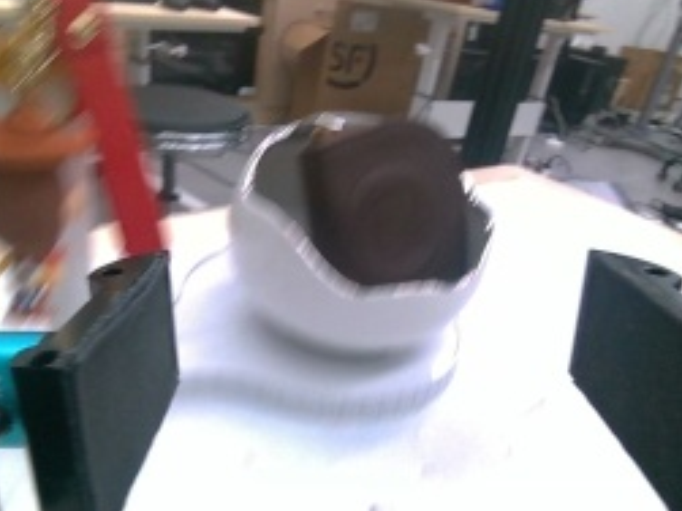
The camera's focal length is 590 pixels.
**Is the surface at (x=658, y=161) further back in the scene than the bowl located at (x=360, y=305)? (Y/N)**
Y

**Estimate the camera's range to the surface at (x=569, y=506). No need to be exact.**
10 in

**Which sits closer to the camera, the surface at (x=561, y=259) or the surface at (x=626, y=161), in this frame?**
the surface at (x=561, y=259)

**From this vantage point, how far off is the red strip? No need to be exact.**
8 in

